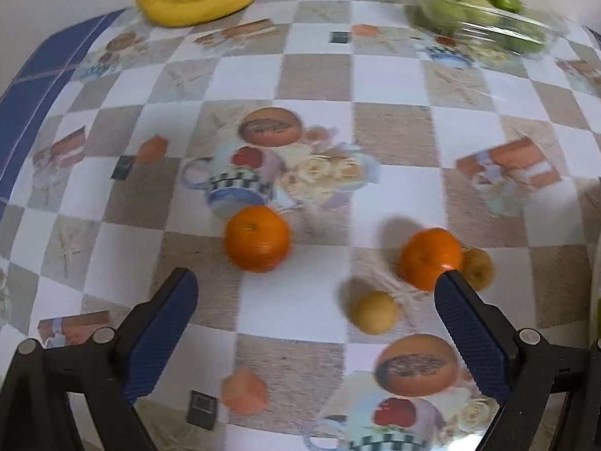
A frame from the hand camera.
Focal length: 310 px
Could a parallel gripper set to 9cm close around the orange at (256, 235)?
yes
